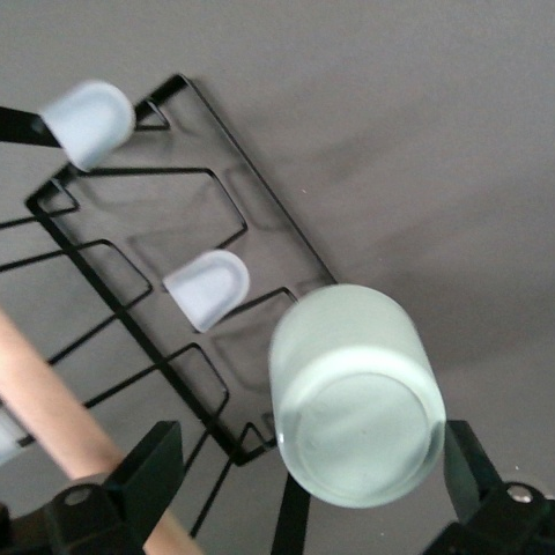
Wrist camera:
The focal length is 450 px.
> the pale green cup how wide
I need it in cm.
5.4 cm
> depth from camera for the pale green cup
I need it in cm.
14.1 cm
